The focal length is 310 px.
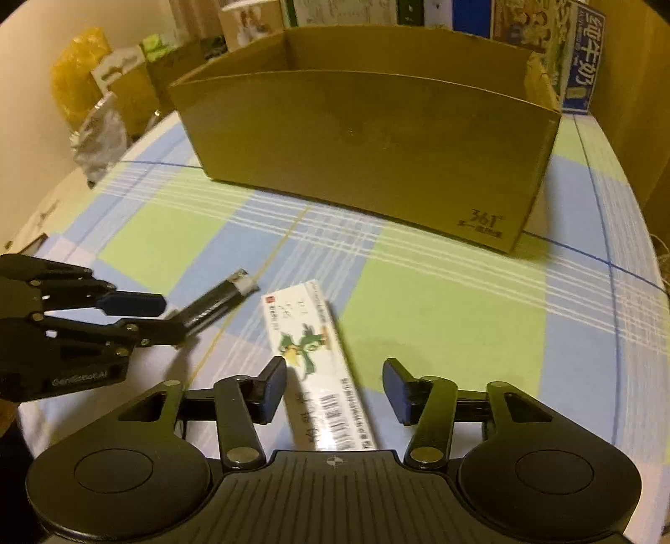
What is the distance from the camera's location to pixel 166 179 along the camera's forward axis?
0.360 metres

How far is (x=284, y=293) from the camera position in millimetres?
177

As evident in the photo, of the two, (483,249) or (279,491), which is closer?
(279,491)

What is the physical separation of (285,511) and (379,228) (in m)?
0.243

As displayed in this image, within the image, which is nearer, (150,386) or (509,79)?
(150,386)

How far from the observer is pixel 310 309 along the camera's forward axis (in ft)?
0.551

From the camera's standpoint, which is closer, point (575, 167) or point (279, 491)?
point (279, 491)

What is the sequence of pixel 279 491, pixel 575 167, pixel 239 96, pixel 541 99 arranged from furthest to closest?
pixel 575 167
pixel 239 96
pixel 541 99
pixel 279 491

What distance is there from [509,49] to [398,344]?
339mm

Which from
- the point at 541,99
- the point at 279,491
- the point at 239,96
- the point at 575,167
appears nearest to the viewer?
the point at 279,491

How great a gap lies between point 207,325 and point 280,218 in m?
0.121

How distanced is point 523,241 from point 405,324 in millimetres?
137

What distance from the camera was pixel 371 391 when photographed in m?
0.186

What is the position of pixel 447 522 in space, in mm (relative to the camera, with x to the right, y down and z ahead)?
(18, 38, 39)

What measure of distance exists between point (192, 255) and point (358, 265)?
0.506ft

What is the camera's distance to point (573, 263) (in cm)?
21.9

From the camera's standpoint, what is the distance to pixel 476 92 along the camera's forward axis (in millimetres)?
140

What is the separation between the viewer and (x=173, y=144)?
42.0 centimetres

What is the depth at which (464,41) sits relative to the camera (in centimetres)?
25.0

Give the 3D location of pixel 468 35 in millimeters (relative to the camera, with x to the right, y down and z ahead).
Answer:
(150, -285, 242)

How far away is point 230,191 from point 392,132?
201 mm

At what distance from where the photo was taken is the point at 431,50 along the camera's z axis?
280 mm

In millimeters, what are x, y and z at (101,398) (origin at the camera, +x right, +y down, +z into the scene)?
(-192, 90, 195)
